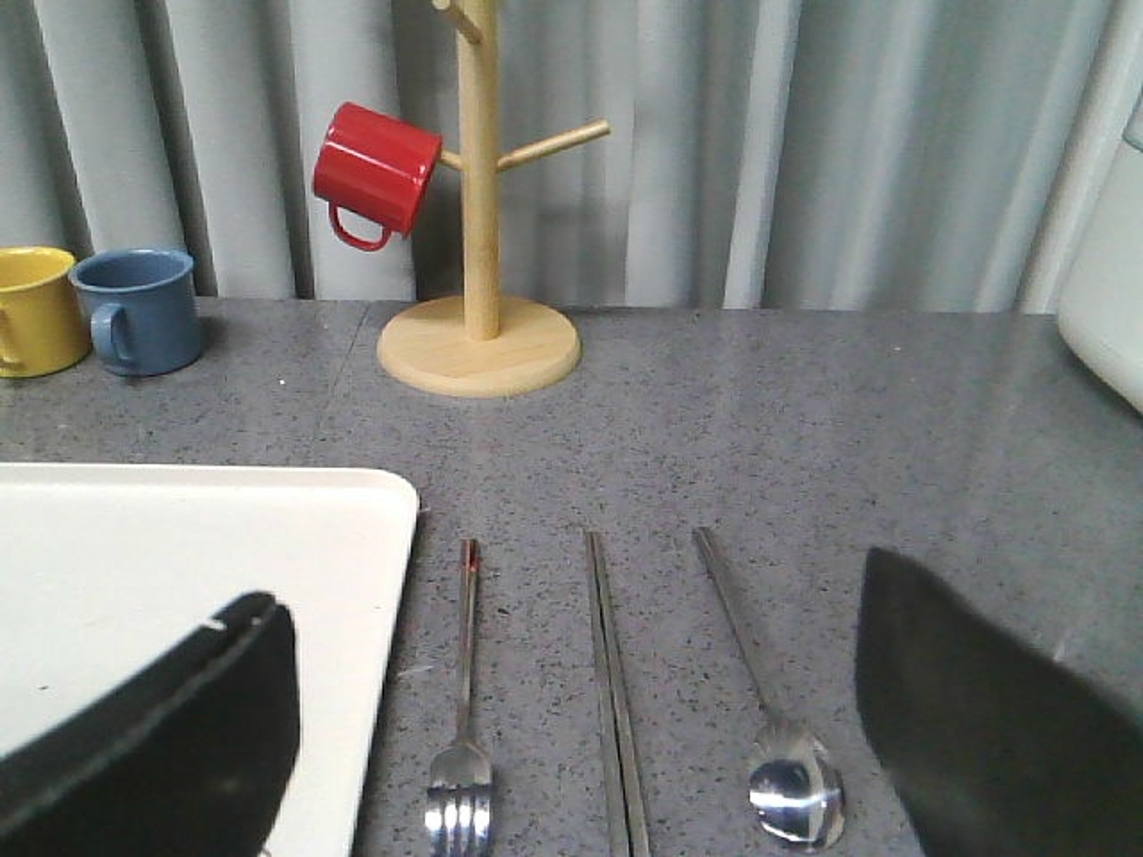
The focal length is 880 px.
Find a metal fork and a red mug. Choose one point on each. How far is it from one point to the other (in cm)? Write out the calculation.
Metal fork: at (458, 811), depth ≈ 32.9 cm
Red mug: at (375, 165), depth ≈ 56.5 cm
Gap in the image plane ≈ 31.6 cm
Depth gap = 56.5 - 32.9 = 23.6 cm
Distance = √(gap in the image plane² + depth gap²) = √(31.6² + 23.6²) = 39.4 cm
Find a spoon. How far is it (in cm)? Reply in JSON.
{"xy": [795, 781], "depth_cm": 34.7}
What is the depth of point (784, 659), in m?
0.405
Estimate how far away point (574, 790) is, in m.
0.343
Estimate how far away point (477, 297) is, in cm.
63.4
